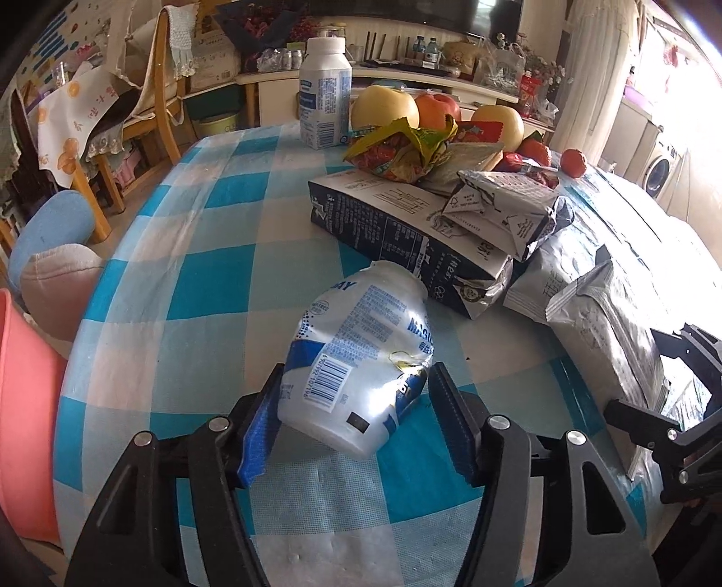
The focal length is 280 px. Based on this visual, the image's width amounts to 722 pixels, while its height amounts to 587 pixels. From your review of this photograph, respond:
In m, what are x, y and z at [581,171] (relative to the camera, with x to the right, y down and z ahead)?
(0.367, -0.213, 0.321)

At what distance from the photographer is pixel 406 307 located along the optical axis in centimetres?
11.1

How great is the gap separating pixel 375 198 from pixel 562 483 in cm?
16.3

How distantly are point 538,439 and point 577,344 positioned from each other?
0.287ft

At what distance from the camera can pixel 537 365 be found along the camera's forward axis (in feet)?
0.442

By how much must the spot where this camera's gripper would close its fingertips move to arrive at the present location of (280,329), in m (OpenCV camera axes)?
(-0.043, -0.019, 0.009)

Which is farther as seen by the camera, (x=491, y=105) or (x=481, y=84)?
(x=481, y=84)

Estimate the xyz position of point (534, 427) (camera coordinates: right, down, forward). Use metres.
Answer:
(0.089, 0.067, 0.113)

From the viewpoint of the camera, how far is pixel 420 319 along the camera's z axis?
0.113m

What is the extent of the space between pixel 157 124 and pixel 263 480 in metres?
1.310

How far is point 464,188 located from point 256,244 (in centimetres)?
13.6

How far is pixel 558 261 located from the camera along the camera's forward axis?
15.2 centimetres

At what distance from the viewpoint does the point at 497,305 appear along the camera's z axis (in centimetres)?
15.9

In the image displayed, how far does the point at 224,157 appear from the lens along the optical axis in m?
0.269

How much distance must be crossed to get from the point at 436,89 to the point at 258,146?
131.6 centimetres

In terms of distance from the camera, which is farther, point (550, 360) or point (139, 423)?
point (550, 360)

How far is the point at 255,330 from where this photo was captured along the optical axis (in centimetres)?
13.7

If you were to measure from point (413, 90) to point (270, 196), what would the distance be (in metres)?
1.321

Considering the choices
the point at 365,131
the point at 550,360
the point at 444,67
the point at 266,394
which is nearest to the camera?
the point at 266,394

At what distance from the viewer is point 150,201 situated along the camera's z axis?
0.666 feet

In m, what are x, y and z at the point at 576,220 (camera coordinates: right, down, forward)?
(0.251, -0.092, 0.247)

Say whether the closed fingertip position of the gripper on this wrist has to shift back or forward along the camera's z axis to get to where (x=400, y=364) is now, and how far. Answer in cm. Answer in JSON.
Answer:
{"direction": "back", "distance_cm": 3.2}

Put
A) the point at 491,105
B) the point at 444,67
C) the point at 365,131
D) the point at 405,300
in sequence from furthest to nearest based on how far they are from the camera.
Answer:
the point at 444,67, the point at 491,105, the point at 365,131, the point at 405,300

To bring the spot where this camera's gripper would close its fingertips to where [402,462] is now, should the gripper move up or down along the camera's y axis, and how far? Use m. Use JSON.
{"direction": "down", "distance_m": 0.035}

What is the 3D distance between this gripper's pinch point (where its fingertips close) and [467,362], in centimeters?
5.5

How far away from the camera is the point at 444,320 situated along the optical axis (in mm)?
150
